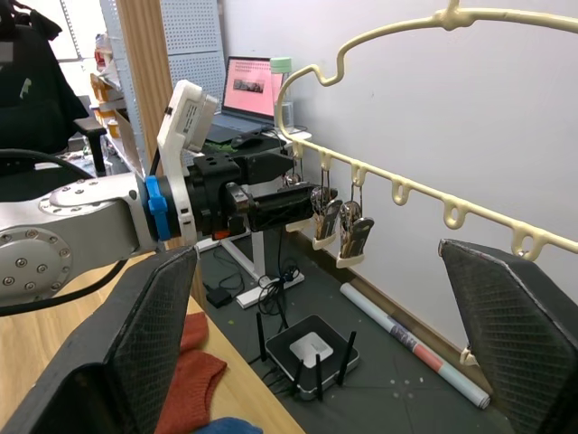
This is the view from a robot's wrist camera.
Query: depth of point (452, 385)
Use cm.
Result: ~111.8 cm
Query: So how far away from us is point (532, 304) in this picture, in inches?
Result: ~2.6 in
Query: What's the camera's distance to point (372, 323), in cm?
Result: ~133.1 cm
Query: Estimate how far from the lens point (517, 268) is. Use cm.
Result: ~7.5 cm
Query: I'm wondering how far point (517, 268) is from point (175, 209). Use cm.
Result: ~20.4 cm
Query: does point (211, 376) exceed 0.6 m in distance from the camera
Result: no
